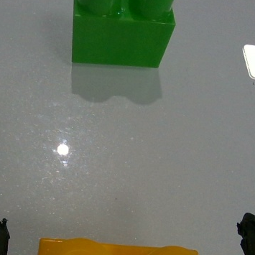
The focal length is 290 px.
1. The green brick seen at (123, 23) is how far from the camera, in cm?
17.4 centimeters.
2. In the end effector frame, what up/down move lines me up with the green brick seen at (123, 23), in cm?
Up: 5.3 centimeters.
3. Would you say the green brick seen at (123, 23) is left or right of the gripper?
Right.
